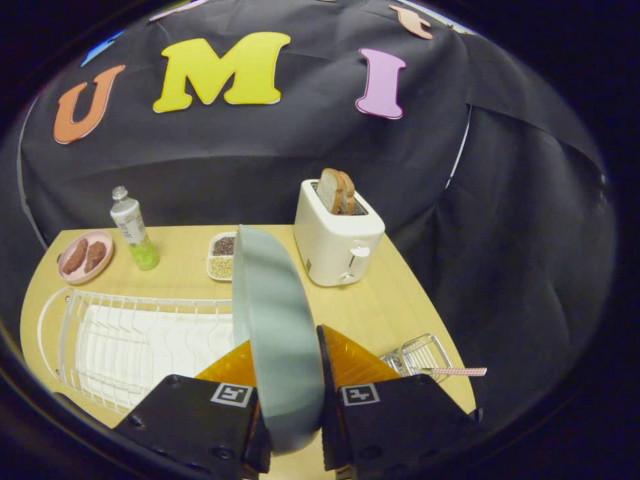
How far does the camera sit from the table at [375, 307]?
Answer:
Looks like 0.453 meters.
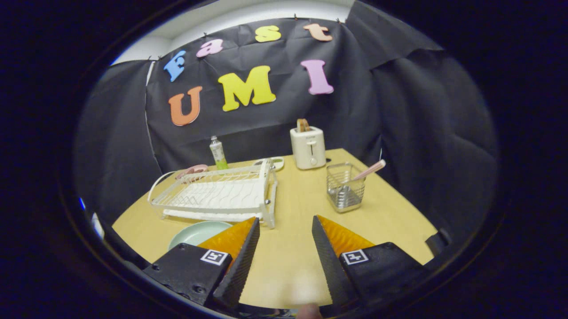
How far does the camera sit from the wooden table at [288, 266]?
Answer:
Looks like 0.183 meters.
